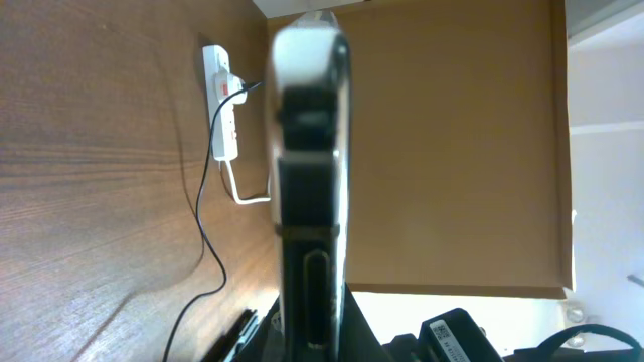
**Question:** Distance of the surface at (227,41) from the lens?
**Answer:** 69.1 cm

**Question:** Which has the larger distance to the camera, the surface at (70,110) or the surface at (612,263)?
**Answer:** the surface at (612,263)

**Question:** depth of the surface at (601,160)
**Answer:** 190.3 cm

**Question:** What's the camera depth reading for the surface at (487,61)?
**Answer:** 85.4 cm

